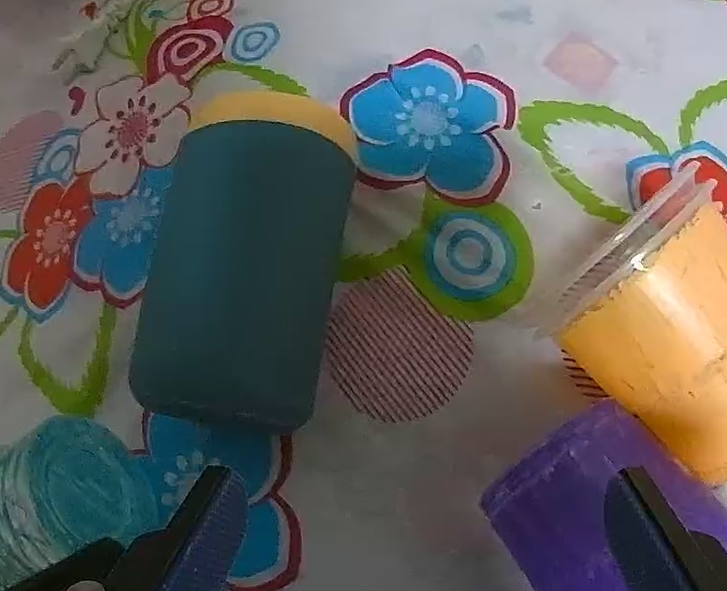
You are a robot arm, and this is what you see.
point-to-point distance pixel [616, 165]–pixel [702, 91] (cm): 6.6
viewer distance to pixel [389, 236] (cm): 22.5
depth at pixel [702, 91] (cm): 22.3
